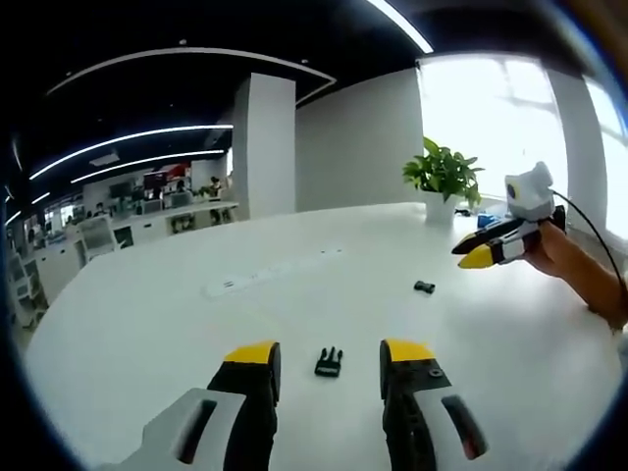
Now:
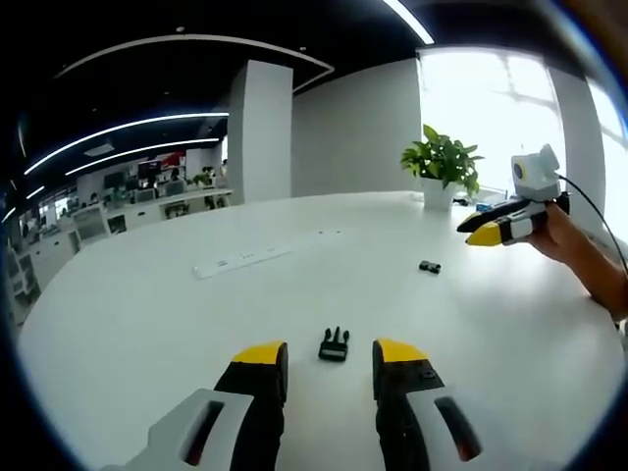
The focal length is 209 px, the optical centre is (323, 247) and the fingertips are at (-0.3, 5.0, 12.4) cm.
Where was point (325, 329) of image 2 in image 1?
[322, 349]
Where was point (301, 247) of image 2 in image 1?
[304, 267]
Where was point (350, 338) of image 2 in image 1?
[343, 356]
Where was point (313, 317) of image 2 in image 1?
[311, 337]
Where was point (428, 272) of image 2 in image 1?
[422, 292]
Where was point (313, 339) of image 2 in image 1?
[310, 357]
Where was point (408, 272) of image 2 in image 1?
[404, 292]
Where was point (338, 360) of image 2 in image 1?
[331, 376]
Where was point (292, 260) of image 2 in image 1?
[295, 280]
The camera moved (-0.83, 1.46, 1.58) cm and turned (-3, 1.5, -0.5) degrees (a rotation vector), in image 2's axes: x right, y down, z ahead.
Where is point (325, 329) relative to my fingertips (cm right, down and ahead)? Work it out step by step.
Same point in image 1: (322, 349)
Lens distortion: small
With the camera's turn undone = (322, 349) rotated by (3, -1.5, 0.5) degrees = (316, 336)
Disparity in x = 316 - 325 = -9 px, too small to triangulate
Depth ≈ 16.3 cm
Right of the camera ≈ 0.2 cm
Down from the camera ≈ 6.8 cm
Offset = (right, down, depth) - fingertips = (0.2, 6.8, 16.3) - (-0.3, 5.0, 12.4) = (0.5, 1.8, 3.9) cm
Between the fingers? no
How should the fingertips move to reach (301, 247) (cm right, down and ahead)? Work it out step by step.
Same point in image 1: (304, 267)
Lens distortion: small
With the camera's turn undone = (304, 267) rotated by (3, -1.5, 0.5) degrees = (298, 256)
Disparity in y = 256 - 247 = 9 px, too small to triangulate
Depth ≈ 34.2 cm
Right of the camera = (x - centre x) · depth / focal length = (301 - 323) · 34.2 / 209 = -3.6 cm
Down from the camera = (y - centre y) · depth / focal length = (247 - 247) · 34.2 / 209 = 0.0 cm
Offset = (right, down, depth) - fingertips = (-3.6, 0.0, 34.2) - (-0.3, 5.0, 12.4) = (-3.3, -5.0, 21.8) cm
Between the fingers? no
